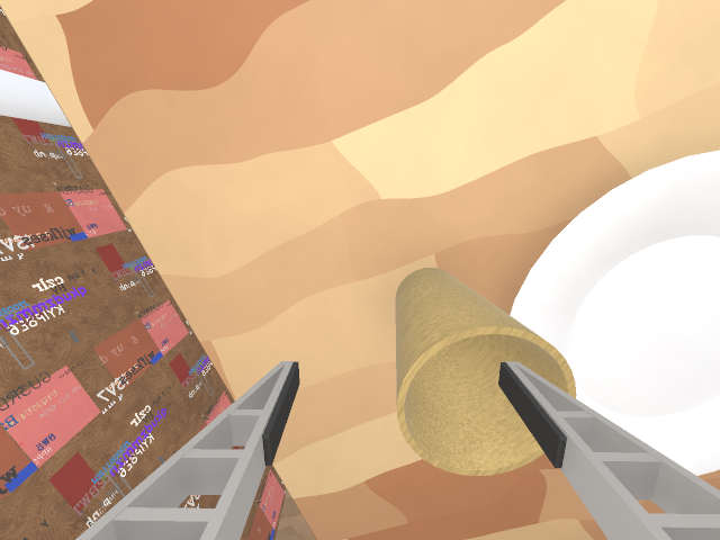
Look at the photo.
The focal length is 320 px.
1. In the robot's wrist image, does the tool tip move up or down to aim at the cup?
down
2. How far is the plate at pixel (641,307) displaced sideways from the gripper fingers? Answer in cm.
right: 18.9
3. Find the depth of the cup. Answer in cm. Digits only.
18.5
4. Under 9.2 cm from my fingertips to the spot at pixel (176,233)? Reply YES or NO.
NO.
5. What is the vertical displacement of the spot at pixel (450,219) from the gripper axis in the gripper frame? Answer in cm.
up: 3.6
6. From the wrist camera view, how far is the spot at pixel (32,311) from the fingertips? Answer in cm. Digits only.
38.5
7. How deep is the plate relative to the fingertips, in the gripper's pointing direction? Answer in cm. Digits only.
13.2
